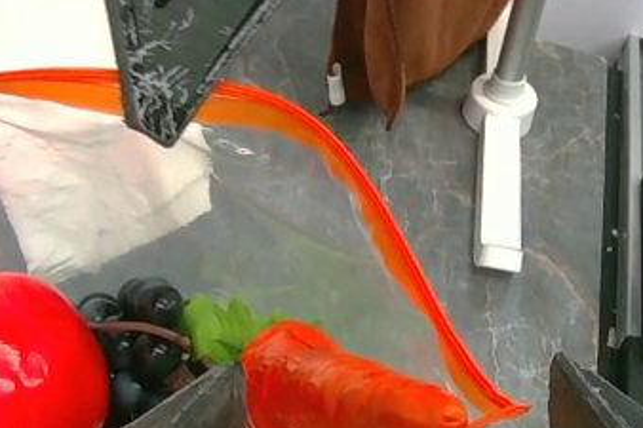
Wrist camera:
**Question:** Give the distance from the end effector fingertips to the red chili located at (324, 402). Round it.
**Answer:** 3 cm

